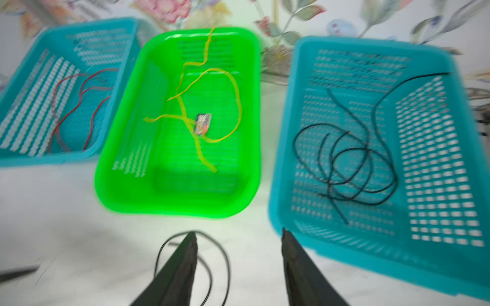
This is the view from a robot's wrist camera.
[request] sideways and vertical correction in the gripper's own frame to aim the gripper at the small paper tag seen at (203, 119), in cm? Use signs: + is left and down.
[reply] [8.8, 3.8]
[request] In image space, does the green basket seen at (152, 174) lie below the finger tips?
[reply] nope
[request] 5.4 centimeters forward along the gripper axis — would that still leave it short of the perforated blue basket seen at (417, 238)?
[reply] yep
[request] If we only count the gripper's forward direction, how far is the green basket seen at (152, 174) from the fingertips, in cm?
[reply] 23.2
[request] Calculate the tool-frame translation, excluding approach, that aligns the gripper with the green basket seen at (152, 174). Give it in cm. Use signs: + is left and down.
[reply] [18.5, 12.1]
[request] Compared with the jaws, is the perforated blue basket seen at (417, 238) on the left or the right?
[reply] right
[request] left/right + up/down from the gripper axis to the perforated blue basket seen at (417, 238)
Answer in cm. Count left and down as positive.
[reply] [-27.5, 15.0]
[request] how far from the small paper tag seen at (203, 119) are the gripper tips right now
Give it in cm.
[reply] 33.6
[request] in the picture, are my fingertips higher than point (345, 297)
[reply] yep
